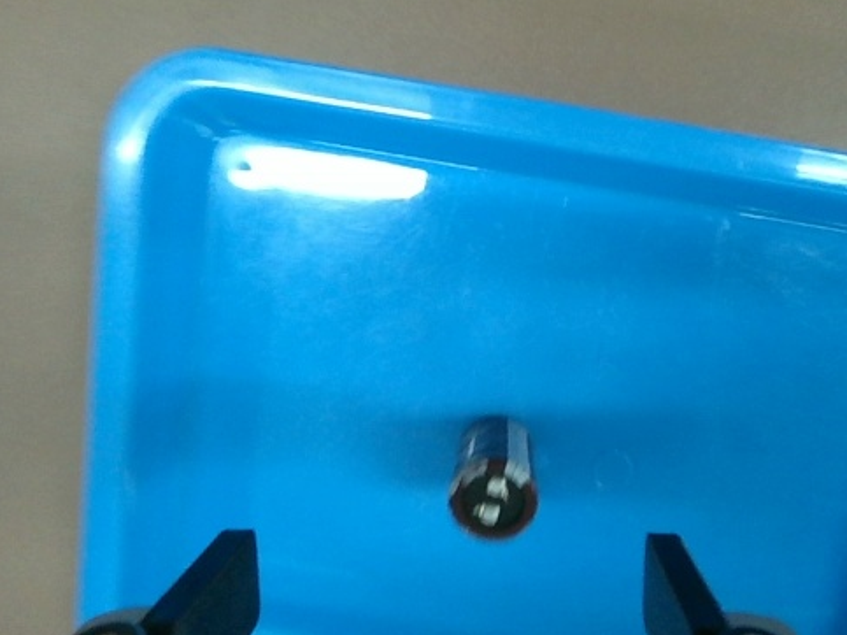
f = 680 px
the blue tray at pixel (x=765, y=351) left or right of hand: right
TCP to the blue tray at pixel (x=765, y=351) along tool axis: 0.102 m
